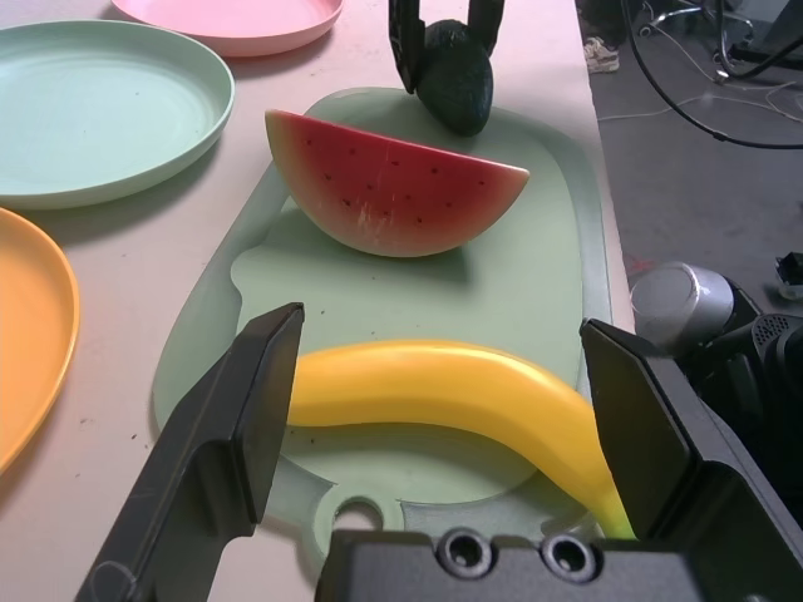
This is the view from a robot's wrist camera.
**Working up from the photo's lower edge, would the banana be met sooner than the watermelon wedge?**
yes

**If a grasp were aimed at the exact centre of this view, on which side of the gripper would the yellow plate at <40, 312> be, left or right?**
left

